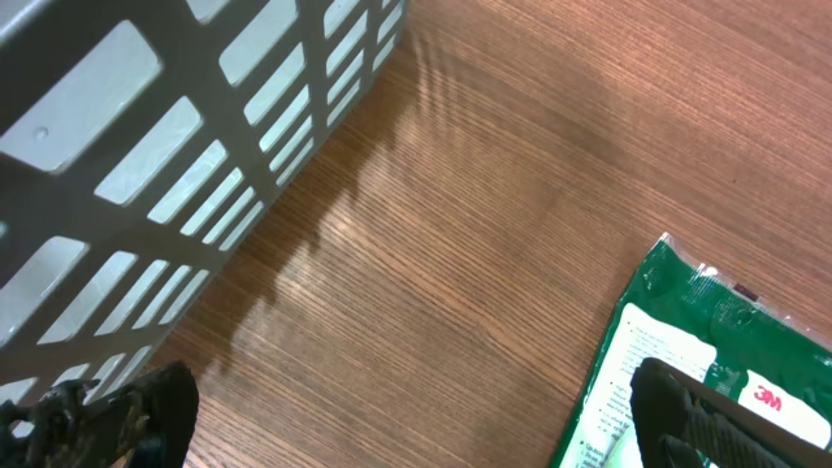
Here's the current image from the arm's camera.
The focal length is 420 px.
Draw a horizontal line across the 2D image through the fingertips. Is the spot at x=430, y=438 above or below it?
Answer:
Below.
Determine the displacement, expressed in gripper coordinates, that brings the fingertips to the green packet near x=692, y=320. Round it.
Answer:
15 cm right / 7 cm down / 12 cm forward.
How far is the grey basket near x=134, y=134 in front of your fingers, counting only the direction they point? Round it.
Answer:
Approx. 2 cm.
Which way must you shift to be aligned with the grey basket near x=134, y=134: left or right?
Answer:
Left.
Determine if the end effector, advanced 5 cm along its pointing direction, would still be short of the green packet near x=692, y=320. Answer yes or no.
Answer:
Yes.
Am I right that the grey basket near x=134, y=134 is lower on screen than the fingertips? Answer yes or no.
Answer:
No.
